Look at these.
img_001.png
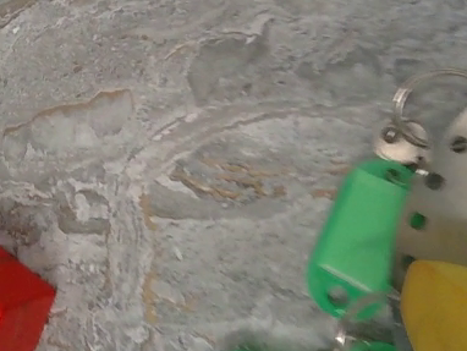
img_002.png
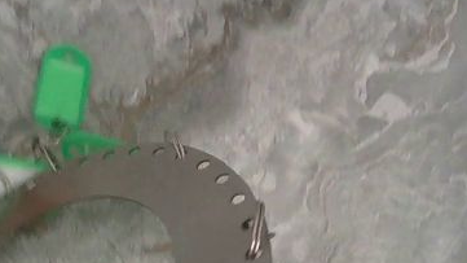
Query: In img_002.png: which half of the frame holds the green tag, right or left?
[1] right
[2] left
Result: [2] left
